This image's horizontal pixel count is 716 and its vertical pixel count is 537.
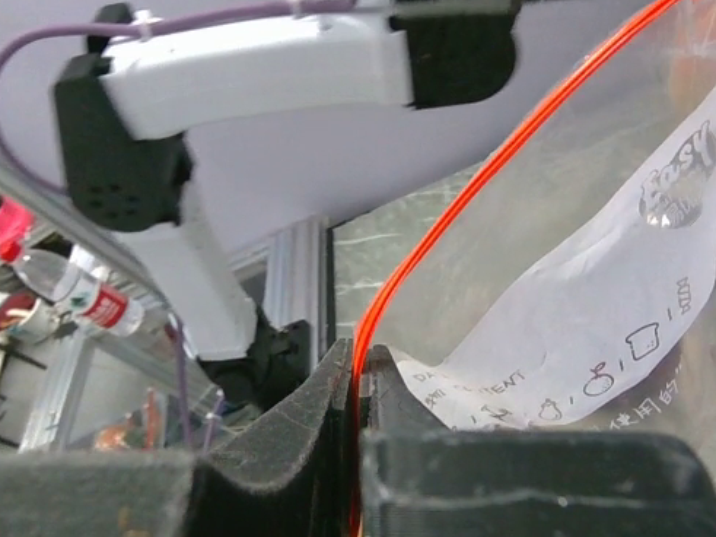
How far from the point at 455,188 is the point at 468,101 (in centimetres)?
42.8

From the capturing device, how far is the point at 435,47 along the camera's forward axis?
0.318 m

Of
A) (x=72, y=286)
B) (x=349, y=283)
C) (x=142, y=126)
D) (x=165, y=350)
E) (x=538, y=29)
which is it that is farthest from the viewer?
(x=165, y=350)

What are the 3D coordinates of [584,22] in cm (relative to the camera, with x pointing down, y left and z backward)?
(-29.1, -26.7, -66.7)

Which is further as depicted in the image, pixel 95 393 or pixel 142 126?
pixel 95 393

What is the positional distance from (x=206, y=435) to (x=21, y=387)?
7.625ft

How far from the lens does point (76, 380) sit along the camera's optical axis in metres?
1.003

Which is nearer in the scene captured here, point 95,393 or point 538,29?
point 538,29

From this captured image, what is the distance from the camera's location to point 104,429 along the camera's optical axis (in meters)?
0.919

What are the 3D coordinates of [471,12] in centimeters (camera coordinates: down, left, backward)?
(-13.5, -6.0, -30.2)

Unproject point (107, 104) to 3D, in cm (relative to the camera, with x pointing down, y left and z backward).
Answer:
(-9.8, 14.9, -34.9)

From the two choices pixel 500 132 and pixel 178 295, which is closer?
pixel 178 295

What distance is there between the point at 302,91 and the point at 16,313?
9.231 ft

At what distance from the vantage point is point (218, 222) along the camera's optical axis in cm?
89.7

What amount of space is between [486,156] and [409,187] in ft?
0.395

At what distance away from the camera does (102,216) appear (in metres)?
0.410

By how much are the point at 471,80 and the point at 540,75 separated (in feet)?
1.451

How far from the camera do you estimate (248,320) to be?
577 mm

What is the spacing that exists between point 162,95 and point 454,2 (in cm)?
17.9

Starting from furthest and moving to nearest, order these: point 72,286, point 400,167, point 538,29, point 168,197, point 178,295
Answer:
point 72,286
point 400,167
point 538,29
point 178,295
point 168,197

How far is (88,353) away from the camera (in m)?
1.046

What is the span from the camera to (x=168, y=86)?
0.347 meters

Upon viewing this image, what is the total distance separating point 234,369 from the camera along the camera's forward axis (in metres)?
0.593
